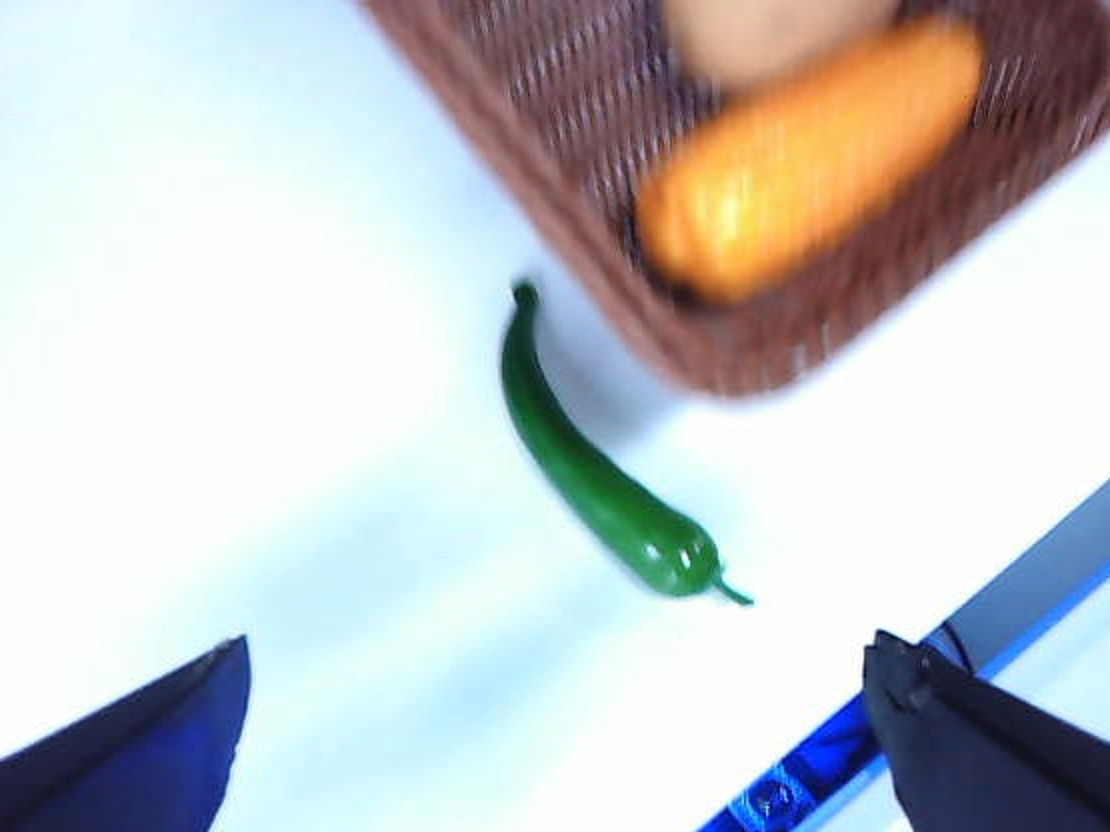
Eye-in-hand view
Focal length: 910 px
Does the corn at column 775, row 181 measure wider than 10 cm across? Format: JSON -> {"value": false}
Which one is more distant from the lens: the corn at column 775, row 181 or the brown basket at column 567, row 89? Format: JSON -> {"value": "brown basket"}
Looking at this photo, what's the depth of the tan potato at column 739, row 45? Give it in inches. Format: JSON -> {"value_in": 12.7}
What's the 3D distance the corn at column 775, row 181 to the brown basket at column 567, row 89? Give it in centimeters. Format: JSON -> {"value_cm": 11.9}
